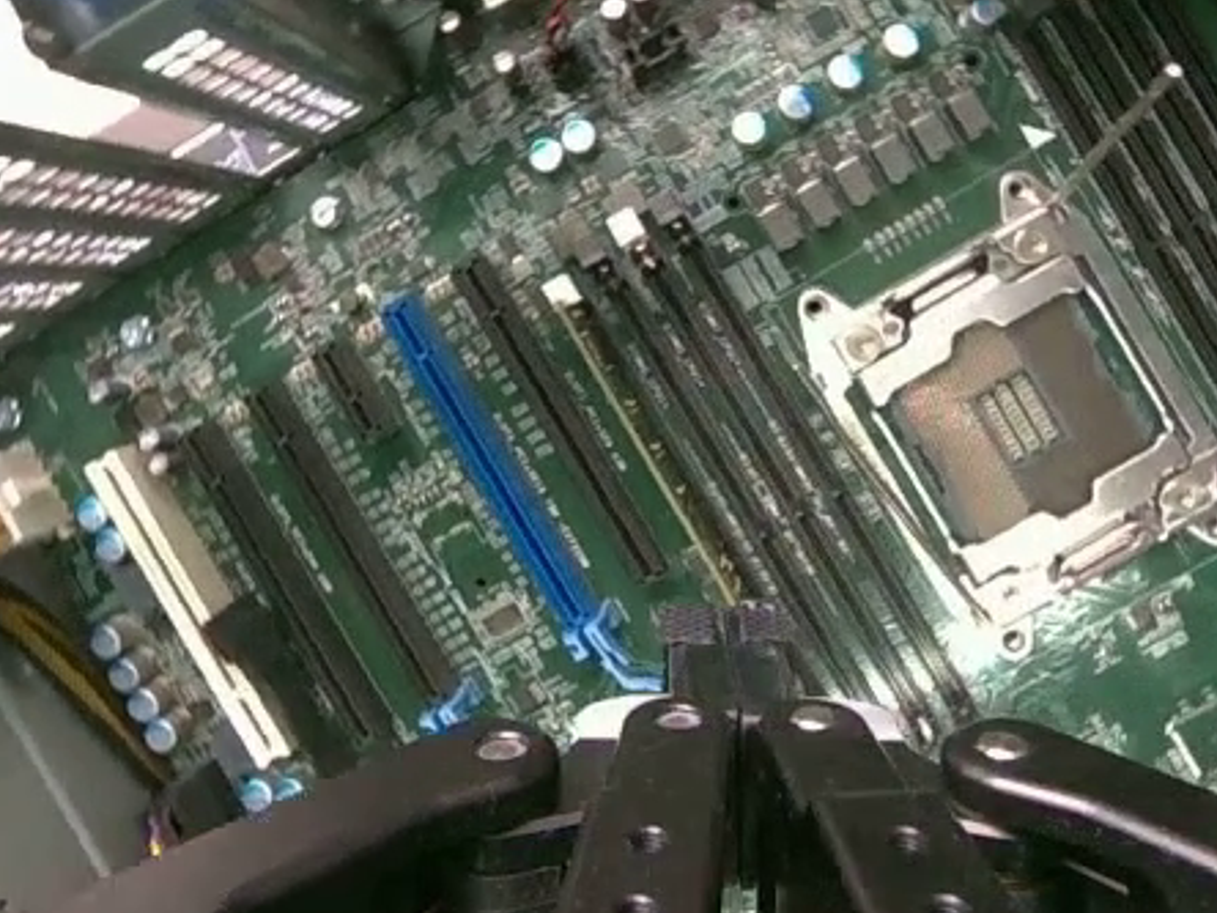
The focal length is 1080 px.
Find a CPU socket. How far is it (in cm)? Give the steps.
Position in the image: (1010, 393)
Opposite edges: (933, 267), (1110, 569)
Span in the image = √((1110 - 933)² + (569 - 267)²) = 350 px
Actual span ≈ 8.4 cm
Distance from the camera = focal length × actual span / span in the image = 1080 × 8.4 / 350 = 25.9 cm
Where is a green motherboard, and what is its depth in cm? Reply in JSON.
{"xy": [601, 253], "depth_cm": 24.9}
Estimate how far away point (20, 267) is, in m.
0.229
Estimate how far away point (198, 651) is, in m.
0.262
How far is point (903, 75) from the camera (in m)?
0.262
